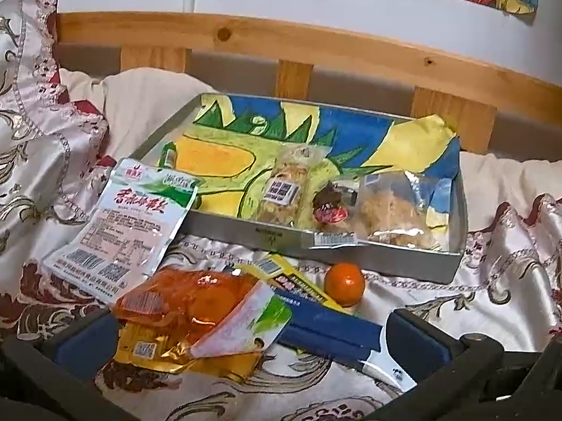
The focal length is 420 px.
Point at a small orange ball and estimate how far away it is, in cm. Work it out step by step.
Location: (346, 282)
Opposite edges: (325, 274), (363, 294)
Size in the image = sqrt((363 - 325)^2 + (294 - 274)^2) = 43 px
True size: about 3.3 cm
Depth = focal length * true size / size in the image = 420 * 3.3 / 43 = 32.2 cm
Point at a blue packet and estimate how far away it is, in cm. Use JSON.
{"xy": [331, 329], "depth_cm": 26.6}
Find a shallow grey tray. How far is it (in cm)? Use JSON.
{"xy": [391, 260], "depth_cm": 32.3}
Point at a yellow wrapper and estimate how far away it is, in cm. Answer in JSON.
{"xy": [292, 274], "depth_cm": 33.3}
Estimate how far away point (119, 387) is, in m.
0.234
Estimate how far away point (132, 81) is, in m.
0.557
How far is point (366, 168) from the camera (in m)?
0.470
